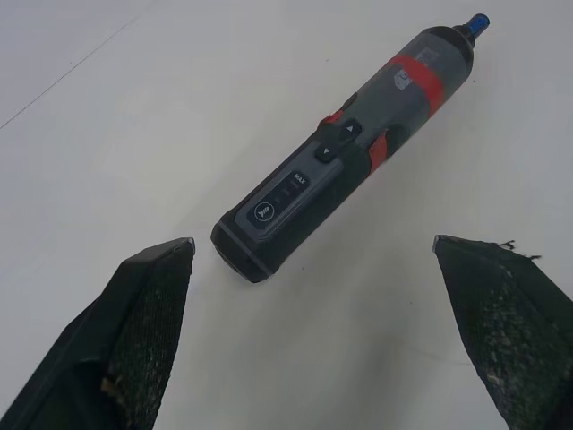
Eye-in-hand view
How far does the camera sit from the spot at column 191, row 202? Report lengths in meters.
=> 0.174 m
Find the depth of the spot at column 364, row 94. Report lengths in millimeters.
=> 153 mm
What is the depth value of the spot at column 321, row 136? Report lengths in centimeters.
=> 14.9 cm
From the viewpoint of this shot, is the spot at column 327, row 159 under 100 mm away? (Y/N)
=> N
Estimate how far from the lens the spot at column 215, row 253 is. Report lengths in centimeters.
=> 16.1 cm
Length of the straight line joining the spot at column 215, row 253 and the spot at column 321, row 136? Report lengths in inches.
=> 2.8 in
